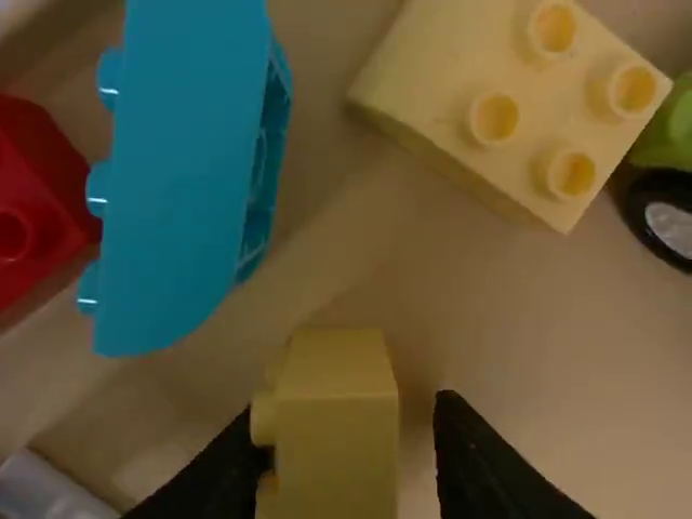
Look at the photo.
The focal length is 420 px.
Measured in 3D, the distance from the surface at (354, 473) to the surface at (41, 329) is 3 inches.
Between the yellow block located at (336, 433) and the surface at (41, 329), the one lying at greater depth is the surface at (41, 329).
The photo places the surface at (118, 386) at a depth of 4 inches.
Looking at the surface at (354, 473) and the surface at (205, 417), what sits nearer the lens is the surface at (354, 473).
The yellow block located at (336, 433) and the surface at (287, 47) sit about 3 inches from each other.
